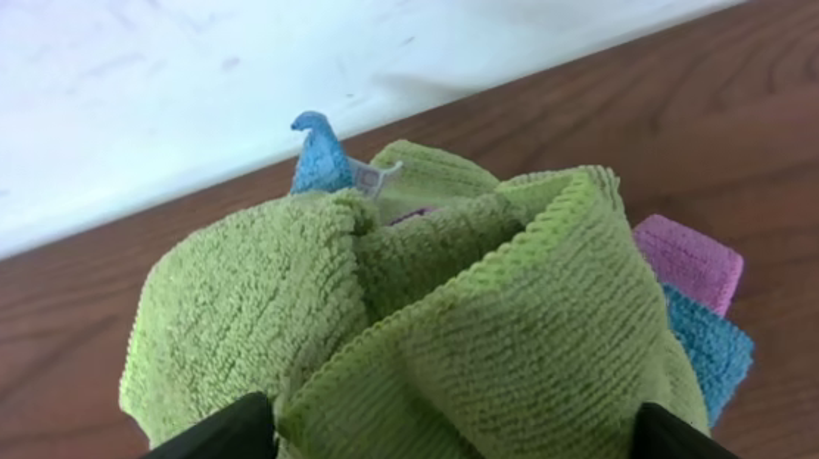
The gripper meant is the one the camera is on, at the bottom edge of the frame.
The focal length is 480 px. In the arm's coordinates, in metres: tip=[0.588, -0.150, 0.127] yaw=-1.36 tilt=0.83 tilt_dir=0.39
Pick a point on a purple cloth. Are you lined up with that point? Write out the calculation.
Purple cloth: pixel (688, 264)
Going straight down, the gripper lands at: (449, 438)
Gap right in the image ≈ 0.077 m
Gap up in the image ≈ 0.067 m
Image right, in the arm's axes = (cos(yaw), sin(yaw)) = (cos(-1.36), sin(-1.36)) = (0.209, -0.978)
Image up, in the arm's axes = (-sin(yaw), cos(yaw)) = (0.978, 0.209)
Move = gap right · image right + gap up · image up = 0.077 · (0.209, -0.978) + 0.067 · (0.978, 0.209) = (0.082, -0.061) m
New position = tip + move = (0.588, -0.150) + (0.082, -0.061) = (0.670, -0.211) m
Length of the move = √(0.082² + (-0.061)²) = 0.102 m
Lined up (within 0.02 m)? 0.102 ≥ 0.02, so no
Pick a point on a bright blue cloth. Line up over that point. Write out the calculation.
Bright blue cloth: pixel (709, 350)
Going straight down, the gripper lands at: (449, 438)
Gap right in the image ≈ 0.063 m
Gap up in the image ≈ 0.024 m
Image right, in the arm's axes = (cos(yaw), sin(yaw)) = (cos(-1.36), sin(-1.36)) = (0.209, -0.978)
Image up, in the arm's axes = (-sin(yaw), cos(yaw)) = (0.978, 0.209)
Move = gap right · image right + gap up · image up = 0.063 · (0.209, -0.978) + 0.024 · (0.978, 0.209) = (0.037, -0.057) m
New position = tip + move = (0.588, -0.150) + (0.037, -0.057) = (0.625, -0.207) m
Length of the move = √(0.037² + (-0.057)²) = 0.068 m
Already lined up (within 0.02 m)? 0.068 ≥ 0.02, so no
